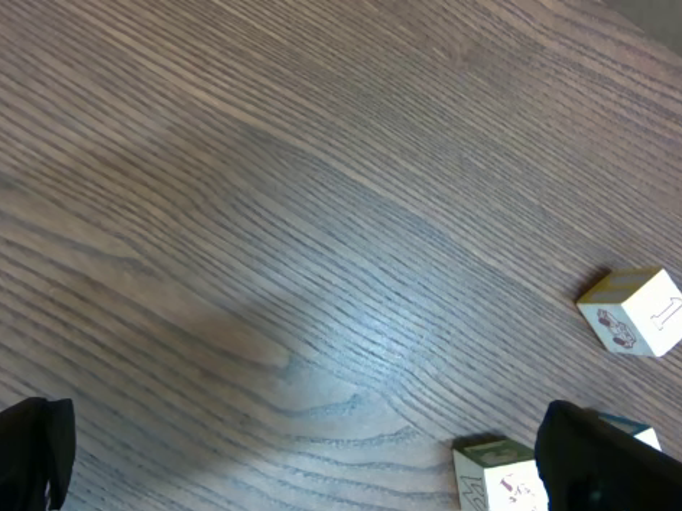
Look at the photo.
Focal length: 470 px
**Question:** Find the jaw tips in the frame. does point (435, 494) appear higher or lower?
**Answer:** lower

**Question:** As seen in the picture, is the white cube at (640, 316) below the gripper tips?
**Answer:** no

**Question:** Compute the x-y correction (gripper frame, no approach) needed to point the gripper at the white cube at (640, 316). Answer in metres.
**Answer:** right 0.162 m, down 0.044 m

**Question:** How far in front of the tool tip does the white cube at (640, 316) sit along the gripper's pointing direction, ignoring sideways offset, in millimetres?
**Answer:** 110 mm

